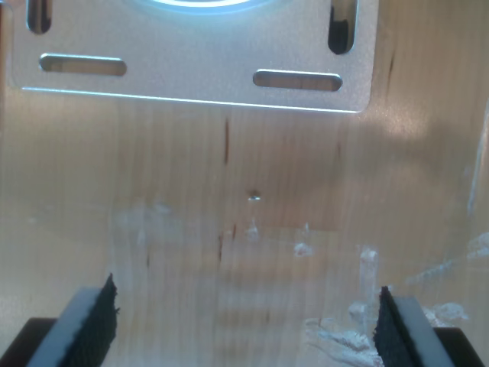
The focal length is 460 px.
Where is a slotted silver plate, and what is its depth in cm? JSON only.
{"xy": [192, 62], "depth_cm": 16.6}
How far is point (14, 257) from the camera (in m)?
0.183
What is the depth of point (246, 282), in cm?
17.9
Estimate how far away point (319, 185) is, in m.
0.174
